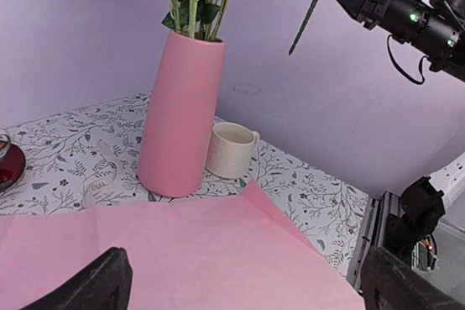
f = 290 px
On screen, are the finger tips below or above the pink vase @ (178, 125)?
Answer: Below
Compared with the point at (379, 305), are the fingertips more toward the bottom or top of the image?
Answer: Top
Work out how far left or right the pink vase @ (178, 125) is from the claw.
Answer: Left: 4.0in
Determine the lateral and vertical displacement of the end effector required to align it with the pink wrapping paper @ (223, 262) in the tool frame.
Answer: Left: 1.3in, down: 10.3in
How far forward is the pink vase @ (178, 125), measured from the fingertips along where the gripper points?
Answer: About 12.4in
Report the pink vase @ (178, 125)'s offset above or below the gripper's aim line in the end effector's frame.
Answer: Down: 3.8in
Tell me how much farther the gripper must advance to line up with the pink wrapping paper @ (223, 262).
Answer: About 7.7in
